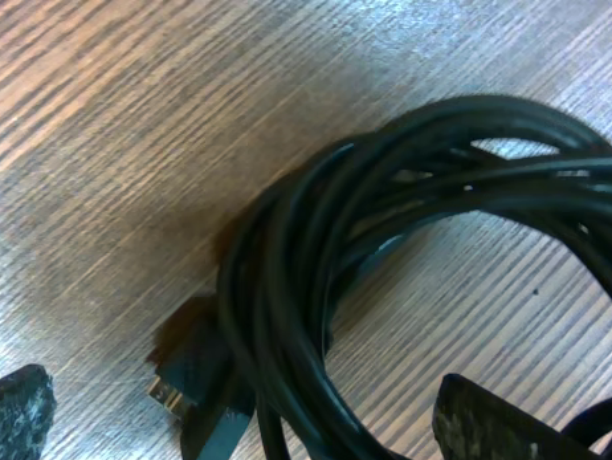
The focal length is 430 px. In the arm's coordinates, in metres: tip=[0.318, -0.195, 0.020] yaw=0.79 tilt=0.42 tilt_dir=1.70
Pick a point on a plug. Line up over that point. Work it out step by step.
Plug: at (199, 389)
Going straight down, the gripper lands at: (225, 358)
Gap right in the image ≈ -0.006 m
Gap up in the image ≈ -0.012 m
Image right, in the arm's axes = (cos(yaw), sin(yaw)) = (cos(0.79), sin(0.79)) = (0.704, 0.710)
Image up, in the arm's axes = (-sin(yaw), cos(yaw)) = (-0.710, 0.704)
Move = gap right × image right + gap up × image up = -0.006 × (0.704, 0.710) + (-0.012) × (-0.710, 0.704) = (0.004, -0.013) m
Target = tip + move = (0.318, -0.195) + (0.004, -0.013) = (0.322, -0.208) m
Distance to move = √(0.004² + (-0.013)²) = 0.014 m
Lined up to begin with (within 0.02 m)? 0.014 < 0.02, so yes
